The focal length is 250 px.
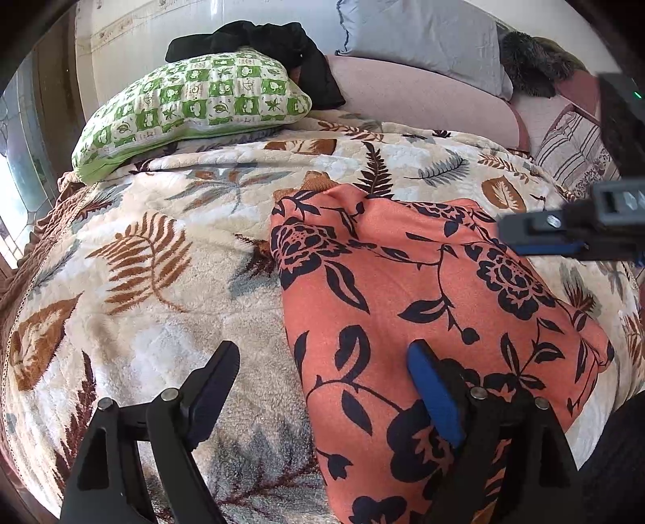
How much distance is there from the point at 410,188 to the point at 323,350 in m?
0.301

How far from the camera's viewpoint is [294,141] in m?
0.384

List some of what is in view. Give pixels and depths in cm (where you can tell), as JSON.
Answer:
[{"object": "orange garment", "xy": [423, 290], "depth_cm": 13.2}, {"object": "green-and-white checked pillow", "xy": [193, 108], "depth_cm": 31.3}, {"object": "grey pillow", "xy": [419, 36]}, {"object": "leaf-patterned blanket", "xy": [141, 282], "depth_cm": 18.6}]

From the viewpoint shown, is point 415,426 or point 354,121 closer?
point 415,426

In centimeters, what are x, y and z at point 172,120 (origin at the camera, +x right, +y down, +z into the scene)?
(-26.4, -27.8, 31.3)

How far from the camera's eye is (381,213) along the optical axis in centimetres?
20.1

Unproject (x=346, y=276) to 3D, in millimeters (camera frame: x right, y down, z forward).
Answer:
(13, -1, 131)

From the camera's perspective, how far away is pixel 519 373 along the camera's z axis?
0.322 ft

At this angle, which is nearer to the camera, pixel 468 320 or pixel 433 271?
pixel 468 320

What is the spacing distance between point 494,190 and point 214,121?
0.535m

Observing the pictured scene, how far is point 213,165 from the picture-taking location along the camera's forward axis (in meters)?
0.335

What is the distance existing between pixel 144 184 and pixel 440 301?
437 mm

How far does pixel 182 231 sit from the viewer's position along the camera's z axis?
0.226 m

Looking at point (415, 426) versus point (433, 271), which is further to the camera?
point (433, 271)

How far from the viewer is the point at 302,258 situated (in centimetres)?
14.7

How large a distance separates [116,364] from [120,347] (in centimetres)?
1.5

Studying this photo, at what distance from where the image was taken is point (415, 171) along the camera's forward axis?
0.369 m

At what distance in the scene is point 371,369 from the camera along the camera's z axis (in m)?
0.098
